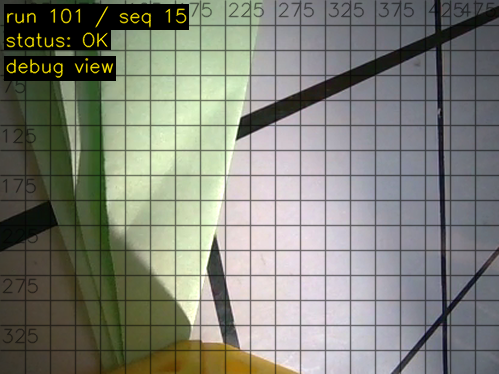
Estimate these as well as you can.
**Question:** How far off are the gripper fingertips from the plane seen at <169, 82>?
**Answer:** Around 55 mm.

